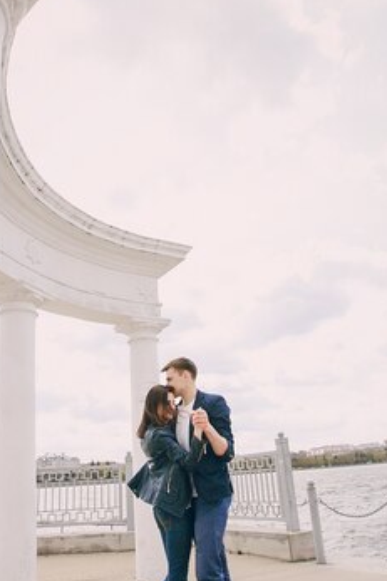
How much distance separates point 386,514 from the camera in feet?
145

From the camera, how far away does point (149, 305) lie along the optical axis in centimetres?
889

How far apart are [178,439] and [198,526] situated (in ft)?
2.26

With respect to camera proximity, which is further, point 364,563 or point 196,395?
point 364,563

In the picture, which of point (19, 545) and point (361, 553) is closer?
point (19, 545)

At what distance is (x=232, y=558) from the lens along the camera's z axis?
9826 millimetres

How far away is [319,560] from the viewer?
28.5 feet

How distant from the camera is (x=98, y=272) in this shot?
843 centimetres

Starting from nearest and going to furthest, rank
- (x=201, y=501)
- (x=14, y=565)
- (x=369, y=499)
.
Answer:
(x=201, y=501), (x=14, y=565), (x=369, y=499)

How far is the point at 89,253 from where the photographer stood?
8.31m

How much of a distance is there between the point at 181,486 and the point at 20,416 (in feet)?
11.9

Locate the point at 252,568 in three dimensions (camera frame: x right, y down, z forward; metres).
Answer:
(1.00, 4.83, 8.69)

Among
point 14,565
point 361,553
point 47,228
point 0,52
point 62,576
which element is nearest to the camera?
point 0,52

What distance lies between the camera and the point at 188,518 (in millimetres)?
4047

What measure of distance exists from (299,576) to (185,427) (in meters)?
5.03

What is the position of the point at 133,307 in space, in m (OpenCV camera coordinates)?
(-1.07, 0.30, 8.68)

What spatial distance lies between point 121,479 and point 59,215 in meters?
8.76

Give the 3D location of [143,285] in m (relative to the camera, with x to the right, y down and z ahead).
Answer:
(-0.92, -0.09, 8.96)

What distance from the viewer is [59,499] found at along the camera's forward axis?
13.1m

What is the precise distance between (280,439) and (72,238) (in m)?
6.11

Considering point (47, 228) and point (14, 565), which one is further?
point (47, 228)

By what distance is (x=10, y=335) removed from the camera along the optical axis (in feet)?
23.0

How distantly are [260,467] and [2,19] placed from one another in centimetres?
1003
